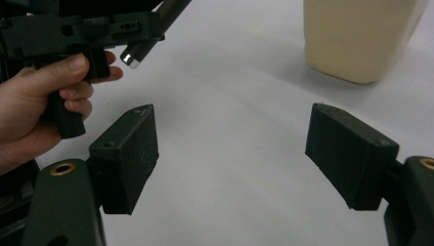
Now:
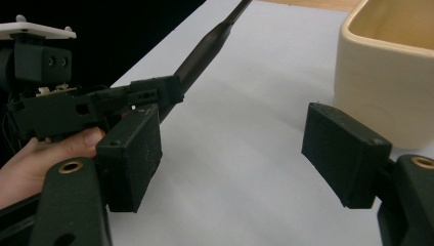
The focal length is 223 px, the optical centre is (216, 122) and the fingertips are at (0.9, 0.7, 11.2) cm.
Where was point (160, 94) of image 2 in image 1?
[140, 27]
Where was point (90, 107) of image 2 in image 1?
[74, 28]
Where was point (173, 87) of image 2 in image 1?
[153, 21]
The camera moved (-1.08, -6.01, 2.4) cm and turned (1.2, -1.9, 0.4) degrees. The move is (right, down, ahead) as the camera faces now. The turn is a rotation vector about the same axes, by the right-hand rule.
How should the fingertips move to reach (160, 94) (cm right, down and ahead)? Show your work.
Match in image 1: (140, 27)
Lens distortion: small
Corrected for the turn = (140, 27) rotated by (-1.2, 1.9, -0.4) degrees = (148, 34)
Parallax in y = 34 - 94 = -60 px
Pixels from centre = 34 - 122 = -88 px
Depth = (focal length * move down - pixels from centre * move ahead) / parallax = (223 * (-6.01) - (-88) * 2.4) / (-60) = (-1340.23 - (-211.2)) / (-60) = -1129.03 / (-60) = 18.8 cm
Right of the camera = (x - centre x) * depth / focal length = (160 - 216) * 18.8 / 223 = -4.7 cm
Down from the camera = (y - centre y) * depth / focal length = (94 - 122) * 18.8 / 223 = -2.4 cm
From the fingertips = (right, down, depth) - fingertips = (-4.7, -2.4, 18.8) - (0.9, 0.7, 11.2) = (-5.6, -3.1, 7.6) cm
Between the fingers? no
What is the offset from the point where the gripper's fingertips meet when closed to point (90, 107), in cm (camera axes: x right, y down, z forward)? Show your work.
Match in image 1: (74, 28)
Lens distortion: small
Corrected for the turn = (74, 28) rotated by (-1.2, 1.9, -0.4) degrees = (85, 36)
Parallax in y = 36 - 107 = -71 px
Pixels from centre = 36 - 122 = -86 px
Depth = (focal length * move down - pixels from centre * move ahead) / parallax = (223 * (-6.01) - (-86) * 2.4) / (-71) = (-1340.23 - (-206.4)) / (-71) = -1133.83 / (-71) = 16.0 cm
Right of the camera = (x - centre x) * depth / focal length = (90 - 216) * 16.0 / 223 = -9.0 cm
Down from the camera = (y - centre y) * depth / focal length = (107 - 122) * 16.0 / 223 = -1.1 cm
From the fingertips = (right, down, depth) - fingertips = (-9.0, -1.1, 16.0) - (0.9, 0.7, 11.2) = (-9.9, -1.8, 4.8) cm
Between the fingers? no
